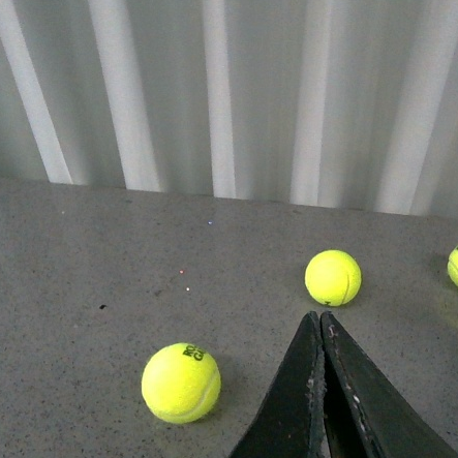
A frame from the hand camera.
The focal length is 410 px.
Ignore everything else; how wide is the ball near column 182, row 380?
The ball near column 182, row 380 is roughly 6.5 centimeters across.
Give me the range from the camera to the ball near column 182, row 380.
The ball near column 182, row 380 sits 33.5 centimeters from the camera.
